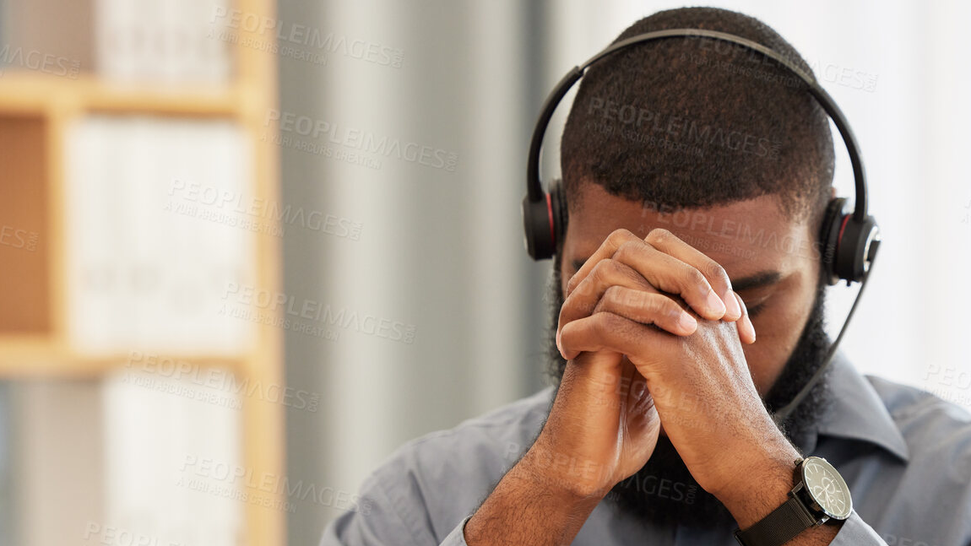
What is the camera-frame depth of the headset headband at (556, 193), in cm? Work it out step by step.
Edge pixels: (524, 173), (859, 145)
Real size across the line of sight ≈ 20.3 cm
Size in the image = √((859 - 524)² + (173 - 145)²) = 336 px
Focal length ≈ 6190 px
Distance from the camera = focal length · real size / size in the image = 6190 · 20.3 / 336 = 374.0 cm
